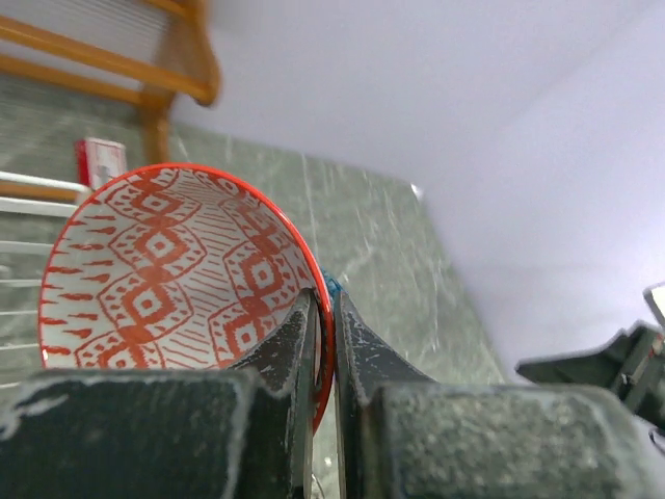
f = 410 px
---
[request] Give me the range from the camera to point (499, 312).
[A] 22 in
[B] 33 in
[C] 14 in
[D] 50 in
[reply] [B]
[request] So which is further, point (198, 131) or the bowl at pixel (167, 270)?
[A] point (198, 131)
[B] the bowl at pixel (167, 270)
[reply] [A]
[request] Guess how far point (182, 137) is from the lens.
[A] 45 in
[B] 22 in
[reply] [B]
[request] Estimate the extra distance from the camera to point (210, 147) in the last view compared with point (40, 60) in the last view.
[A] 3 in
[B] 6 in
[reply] [B]
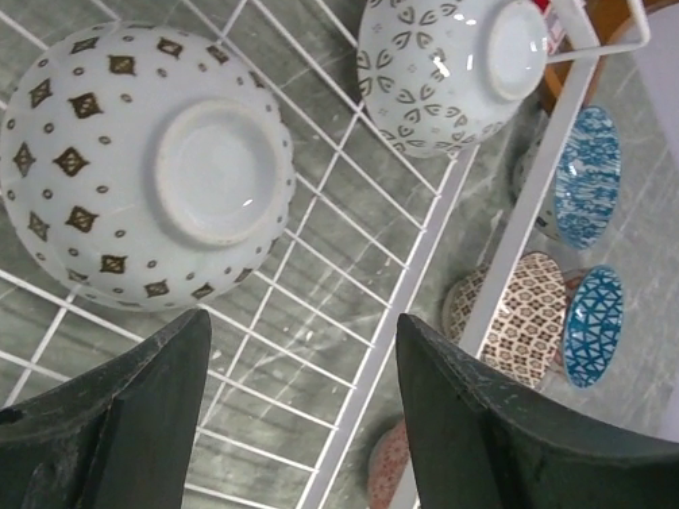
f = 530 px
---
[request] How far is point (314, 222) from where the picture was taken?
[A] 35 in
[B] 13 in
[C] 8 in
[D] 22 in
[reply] [B]
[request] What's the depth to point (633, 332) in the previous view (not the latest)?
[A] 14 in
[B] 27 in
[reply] [A]
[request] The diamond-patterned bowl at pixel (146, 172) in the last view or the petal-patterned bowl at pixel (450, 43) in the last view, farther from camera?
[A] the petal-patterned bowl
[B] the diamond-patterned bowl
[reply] [A]
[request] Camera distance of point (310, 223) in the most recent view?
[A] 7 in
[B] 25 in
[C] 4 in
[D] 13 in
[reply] [D]
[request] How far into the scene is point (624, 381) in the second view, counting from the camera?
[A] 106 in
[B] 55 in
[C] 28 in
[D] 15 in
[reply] [C]
